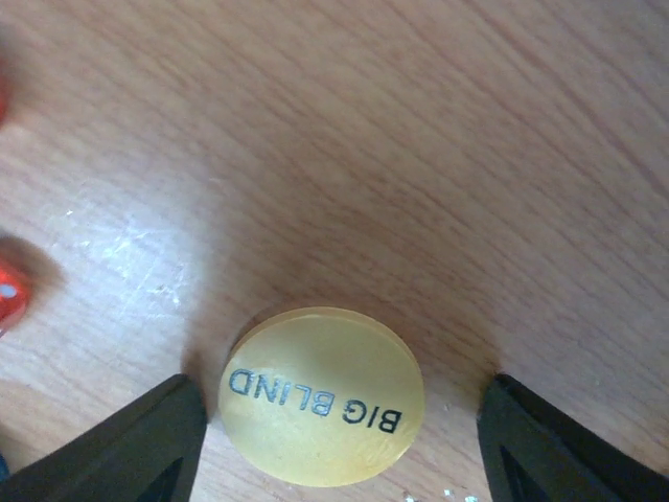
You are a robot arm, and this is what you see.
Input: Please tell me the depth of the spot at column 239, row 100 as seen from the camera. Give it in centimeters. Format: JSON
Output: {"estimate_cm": 7.5}
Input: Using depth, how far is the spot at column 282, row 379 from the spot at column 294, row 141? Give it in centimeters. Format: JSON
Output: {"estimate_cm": 5.0}
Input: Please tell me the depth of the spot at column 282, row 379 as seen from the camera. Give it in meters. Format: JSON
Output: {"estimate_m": 0.089}
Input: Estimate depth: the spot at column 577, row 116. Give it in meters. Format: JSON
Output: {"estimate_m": 0.076}
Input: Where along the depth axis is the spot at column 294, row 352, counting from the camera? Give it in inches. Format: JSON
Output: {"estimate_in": 3.5}
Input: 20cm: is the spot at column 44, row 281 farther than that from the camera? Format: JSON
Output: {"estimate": false}
